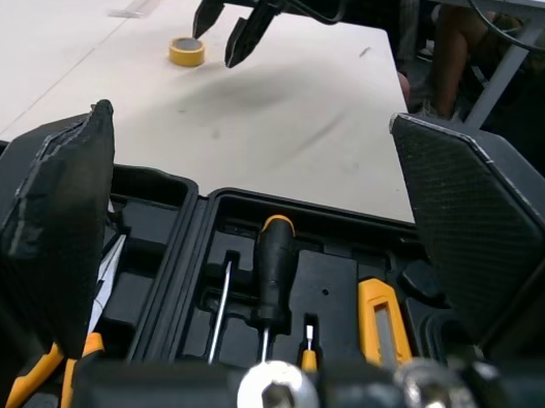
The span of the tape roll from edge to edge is 43 mm.
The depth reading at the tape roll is 487 mm.
